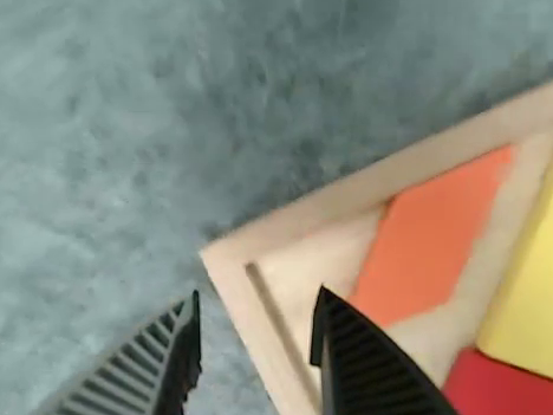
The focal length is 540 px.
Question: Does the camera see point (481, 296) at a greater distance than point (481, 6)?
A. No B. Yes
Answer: B.

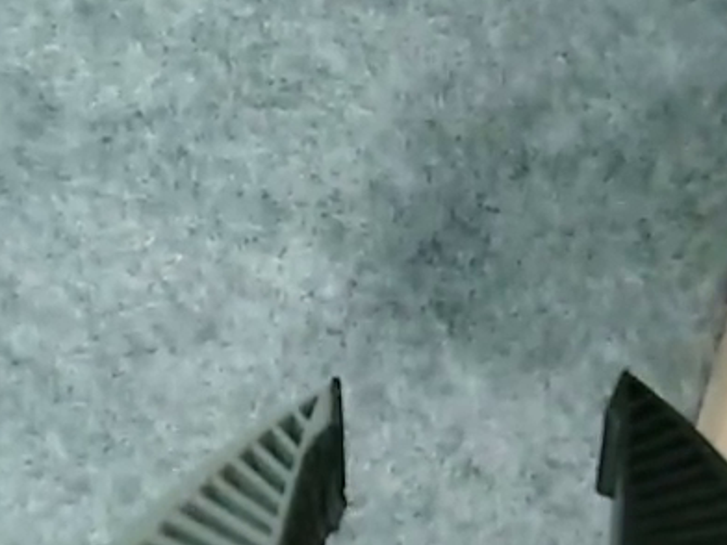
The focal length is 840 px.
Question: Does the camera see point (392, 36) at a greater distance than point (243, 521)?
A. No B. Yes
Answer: B.

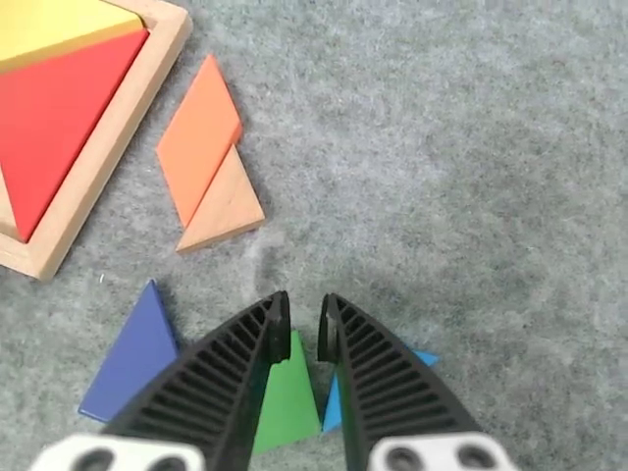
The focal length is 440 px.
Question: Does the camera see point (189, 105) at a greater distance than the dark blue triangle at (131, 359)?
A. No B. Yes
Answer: B.

